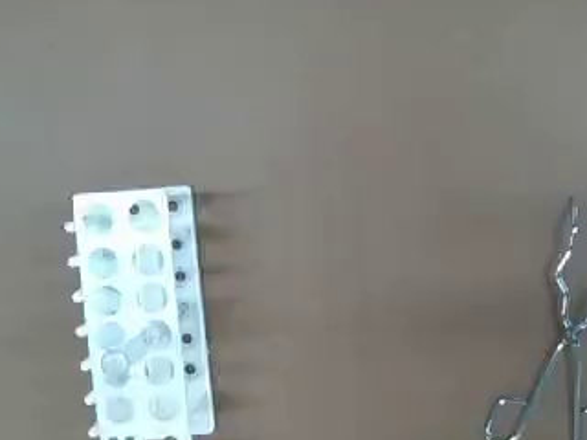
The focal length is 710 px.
Given the spot at (10,169) and the white test-tube rack at (142,336), return the one farther from the camera. spot at (10,169)
I'd like to know the distance between the white test-tube rack at (142,336) and the spot at (10,169). (Unit: inches) Roughly is fine. 8
please estimate depth for the spot at (307,21)
(Unit: inches) Roughly is fine. 24
What's the distance to the spot at (509,345) from the camera position (inches)? Roughly is fine. 24
depth of the spot at (140,178)
(Unit: inches) Roughly is fine. 24
Estimate how far from the lens the spot at (153,426) is. (Unit: inches) Roughly is fine. 21
Depth reading at the spot at (131,112) (inches)? Roughly is fine. 24
